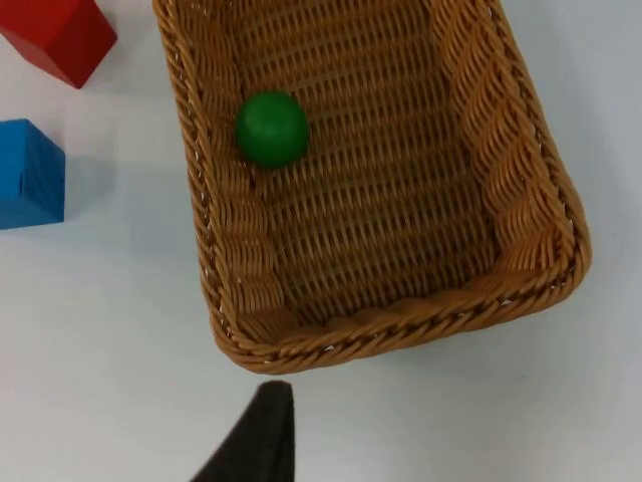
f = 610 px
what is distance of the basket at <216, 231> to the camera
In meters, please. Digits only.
0.316
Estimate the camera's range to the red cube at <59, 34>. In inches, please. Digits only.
15.0
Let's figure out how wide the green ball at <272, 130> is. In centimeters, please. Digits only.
4.3
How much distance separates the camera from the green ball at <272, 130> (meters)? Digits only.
0.346
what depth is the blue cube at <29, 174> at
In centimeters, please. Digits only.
36.1
